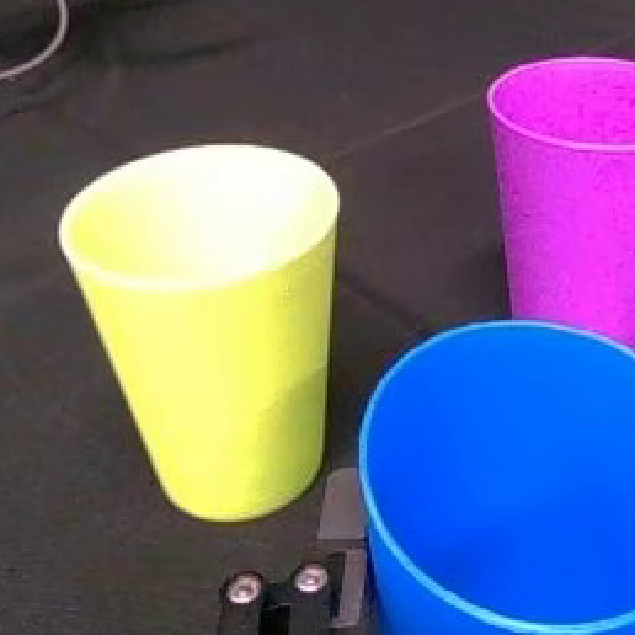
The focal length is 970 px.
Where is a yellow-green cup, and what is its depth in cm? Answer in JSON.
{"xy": [200, 247], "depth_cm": 25.7}
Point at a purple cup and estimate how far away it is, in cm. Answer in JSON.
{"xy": [621, 166], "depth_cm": 25.5}
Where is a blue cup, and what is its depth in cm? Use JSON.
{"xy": [540, 481], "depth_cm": 18.9}
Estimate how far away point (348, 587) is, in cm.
15.5
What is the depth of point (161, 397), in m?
0.22
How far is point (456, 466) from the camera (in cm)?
18.7
